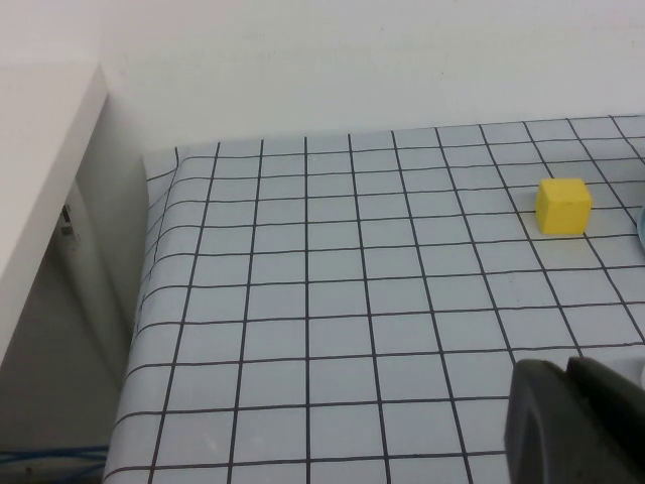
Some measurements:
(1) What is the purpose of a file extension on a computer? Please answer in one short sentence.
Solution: A file extension indicates the type of a file, which helps the computer choose a program to open it.
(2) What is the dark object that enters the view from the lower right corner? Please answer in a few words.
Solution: Part of the gripper
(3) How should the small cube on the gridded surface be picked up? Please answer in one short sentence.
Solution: It should be held gently by two opposite sides and lifted straight up.
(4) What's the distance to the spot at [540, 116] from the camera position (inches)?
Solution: 28.5
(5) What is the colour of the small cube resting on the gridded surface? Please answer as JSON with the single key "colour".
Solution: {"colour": "yellow"}
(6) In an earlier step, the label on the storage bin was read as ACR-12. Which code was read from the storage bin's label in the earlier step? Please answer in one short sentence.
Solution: The code read from the label was ACR-12.
